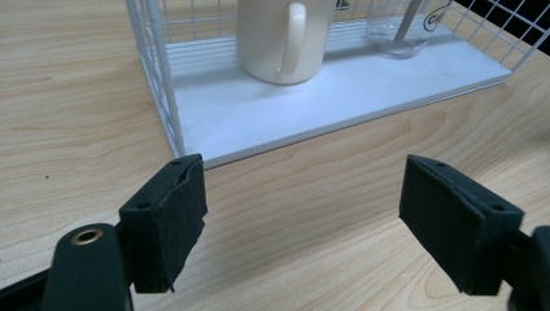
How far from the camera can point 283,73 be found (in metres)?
0.22

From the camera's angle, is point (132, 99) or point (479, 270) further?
point (132, 99)

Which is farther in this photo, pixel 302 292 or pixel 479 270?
pixel 302 292

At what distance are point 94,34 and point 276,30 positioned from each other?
214 millimetres

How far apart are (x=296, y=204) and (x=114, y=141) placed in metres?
0.15

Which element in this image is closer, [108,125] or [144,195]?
[144,195]

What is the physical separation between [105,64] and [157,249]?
26.8 centimetres

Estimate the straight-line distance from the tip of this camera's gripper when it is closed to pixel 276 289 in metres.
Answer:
0.09

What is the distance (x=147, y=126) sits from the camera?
0.23 metres

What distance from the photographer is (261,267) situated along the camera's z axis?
0.17 metres

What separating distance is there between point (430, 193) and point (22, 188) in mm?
234

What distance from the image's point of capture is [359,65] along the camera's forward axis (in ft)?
0.98

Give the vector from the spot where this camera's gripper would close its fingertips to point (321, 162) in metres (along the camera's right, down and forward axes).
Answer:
(0.028, -0.002, 0.119)

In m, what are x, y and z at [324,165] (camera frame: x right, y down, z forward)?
(0.041, 0.008, 0.231)

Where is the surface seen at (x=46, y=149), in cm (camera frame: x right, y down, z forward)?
(-16.7, -0.4, 20.4)

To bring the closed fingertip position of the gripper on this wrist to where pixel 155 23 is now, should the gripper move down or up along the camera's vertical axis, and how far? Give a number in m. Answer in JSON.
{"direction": "up", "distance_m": 0.063}

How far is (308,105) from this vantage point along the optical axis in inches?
9.81

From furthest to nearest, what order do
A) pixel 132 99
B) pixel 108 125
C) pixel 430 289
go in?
pixel 132 99 > pixel 108 125 > pixel 430 289

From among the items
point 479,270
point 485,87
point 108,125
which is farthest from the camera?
point 485,87

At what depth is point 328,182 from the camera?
0.22 metres

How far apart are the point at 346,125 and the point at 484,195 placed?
0.19 metres

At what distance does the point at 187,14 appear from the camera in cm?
34.7

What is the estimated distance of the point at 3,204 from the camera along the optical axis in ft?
0.57

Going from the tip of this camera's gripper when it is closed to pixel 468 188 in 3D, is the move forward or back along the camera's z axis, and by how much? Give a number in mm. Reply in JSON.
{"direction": "back", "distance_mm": 40}

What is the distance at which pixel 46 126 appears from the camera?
0.709 ft

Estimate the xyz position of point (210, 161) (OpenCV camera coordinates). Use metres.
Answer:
(-0.046, 0.004, 0.203)

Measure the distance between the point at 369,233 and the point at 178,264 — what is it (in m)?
0.15
